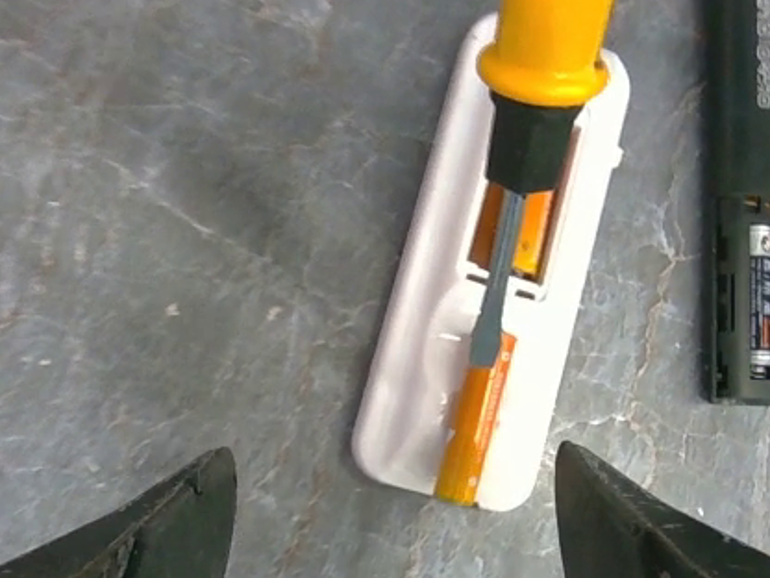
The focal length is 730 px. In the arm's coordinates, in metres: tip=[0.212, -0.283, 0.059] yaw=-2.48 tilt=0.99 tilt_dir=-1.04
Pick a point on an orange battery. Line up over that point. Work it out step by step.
Orange battery: at (472, 427)
Spot straight below the gripper: (368, 466)
Gap right in the picture ~ 0.023 m
Gap up in the picture ~ 0.010 m
Picture right, in the arm's axes = (cos(yaw), sin(yaw)) = (cos(-2.48), sin(-2.48)) = (-0.789, -0.614)
Picture up, in the arm's axes = (-sin(yaw), cos(yaw)) = (0.614, -0.789)
Move = gap right * picture right + gap up * picture up = 0.023 * (-0.789, -0.614) + 0.010 * (0.614, -0.789) = (-0.012, -0.022) m
Goal = tip + move = (0.212, -0.283) + (-0.012, -0.022) = (0.200, -0.305) m
Distance to move = sqrt((-0.012)**2 + (-0.022)**2) = 0.025 m
Lined up before moving (within 0.02 m)? 0.025 >= 0.02, so no
